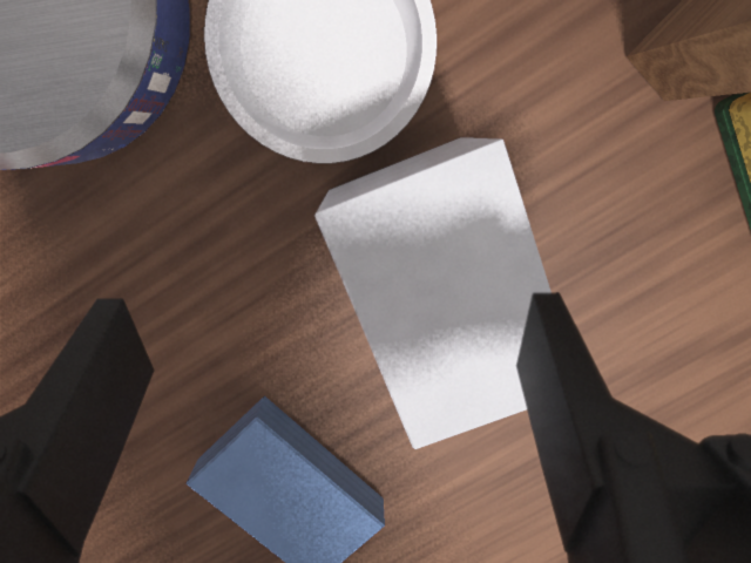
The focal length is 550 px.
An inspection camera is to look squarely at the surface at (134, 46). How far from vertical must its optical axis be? Roughly 45°
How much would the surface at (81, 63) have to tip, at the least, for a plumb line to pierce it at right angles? Roughly 0°
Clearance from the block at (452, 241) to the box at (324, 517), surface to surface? Roughly 4.0 cm
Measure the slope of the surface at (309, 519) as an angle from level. Roughly 0°
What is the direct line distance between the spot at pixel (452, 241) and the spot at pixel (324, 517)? Roughly 11.2 cm
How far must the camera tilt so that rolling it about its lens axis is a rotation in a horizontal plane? Roughly 15°
